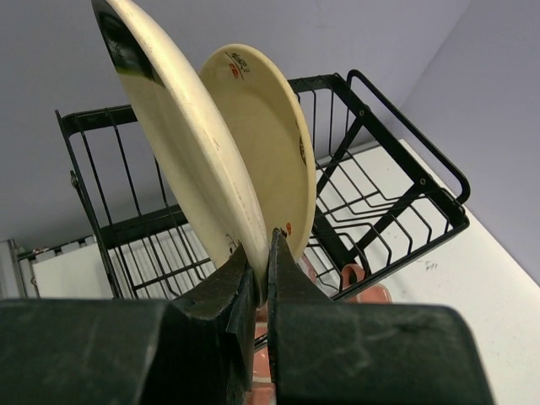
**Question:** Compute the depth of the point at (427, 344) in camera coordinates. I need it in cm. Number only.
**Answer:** 3.1

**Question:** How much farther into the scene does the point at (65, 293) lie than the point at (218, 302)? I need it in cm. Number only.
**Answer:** 33.0

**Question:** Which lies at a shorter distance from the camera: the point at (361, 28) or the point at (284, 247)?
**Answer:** point at (284, 247)

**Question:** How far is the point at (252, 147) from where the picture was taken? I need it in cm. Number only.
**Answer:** 21.6

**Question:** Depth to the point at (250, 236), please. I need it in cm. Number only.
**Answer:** 10.6

